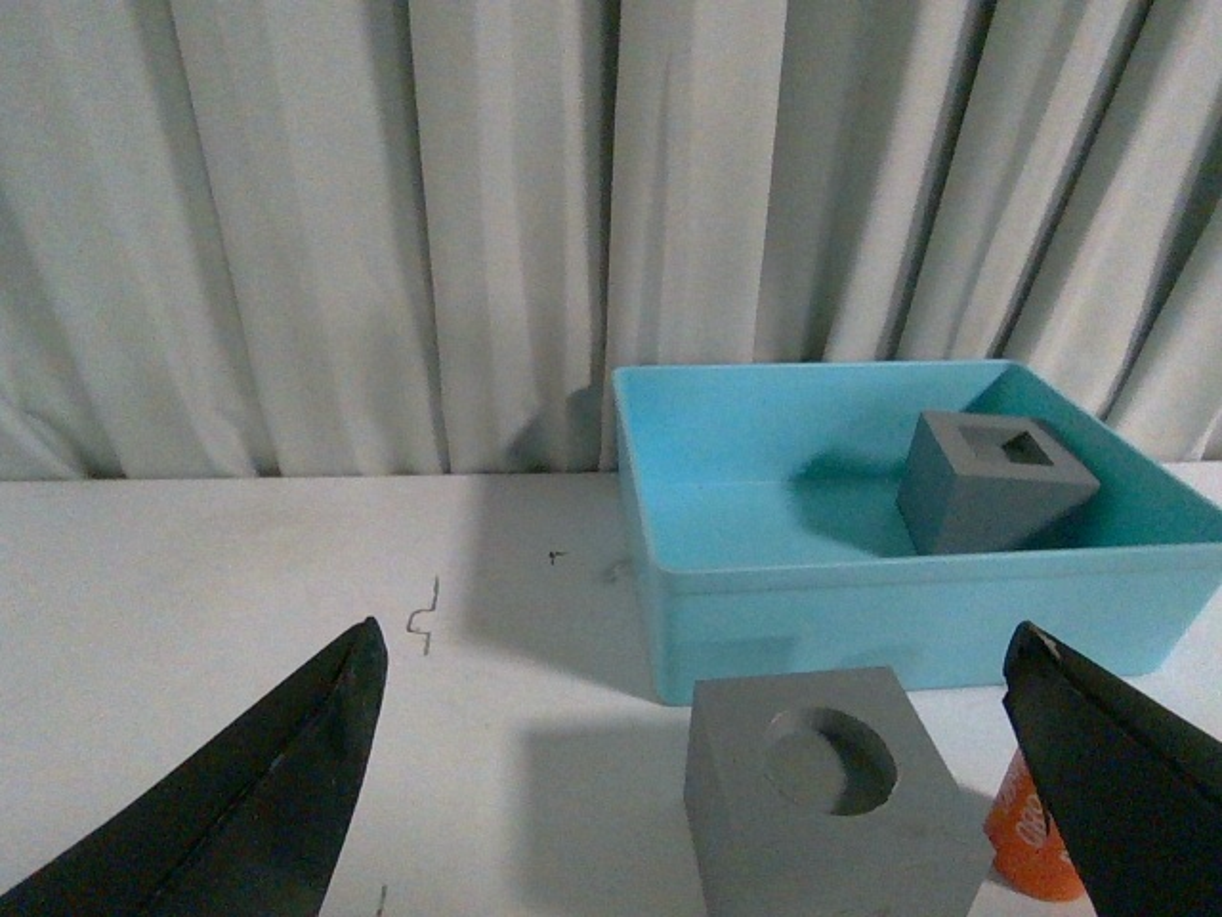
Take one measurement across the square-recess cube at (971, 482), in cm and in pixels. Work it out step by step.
Actual span ≈ 12.4 cm
Edges: (902, 482), (1096, 482)
Apparent span = 1096 − 902 = 194 px
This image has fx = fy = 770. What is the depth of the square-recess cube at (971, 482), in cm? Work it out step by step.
Distance from the camera = focal length × actual span / apparent span = 770 × 12.4 / 194 = 49.2 cm
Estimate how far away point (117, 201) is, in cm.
48.9
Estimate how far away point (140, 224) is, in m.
0.500
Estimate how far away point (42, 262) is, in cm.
50.7
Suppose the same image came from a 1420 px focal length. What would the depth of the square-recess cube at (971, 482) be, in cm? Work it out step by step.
Distance from the camera = focal length × actual span / apparent span = 1420 × 12.4 / 194 = 90.8 cm
